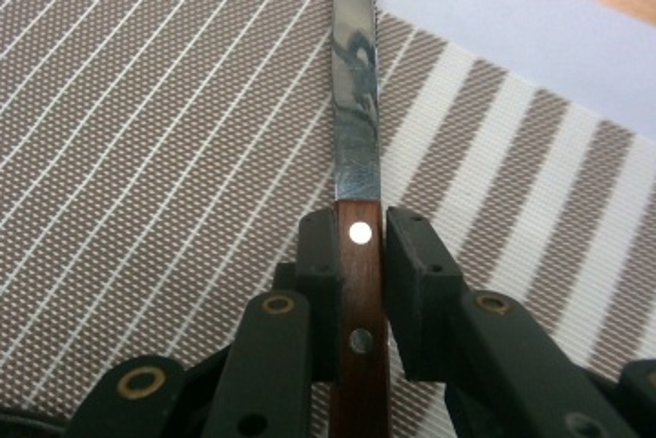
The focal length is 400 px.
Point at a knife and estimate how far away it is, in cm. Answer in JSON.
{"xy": [359, 418], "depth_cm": 7.8}
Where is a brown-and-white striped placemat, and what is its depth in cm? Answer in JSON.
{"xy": [135, 126], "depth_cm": 12.5}
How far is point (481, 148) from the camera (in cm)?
12.7
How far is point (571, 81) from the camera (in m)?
0.13
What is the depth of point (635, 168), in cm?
12.6
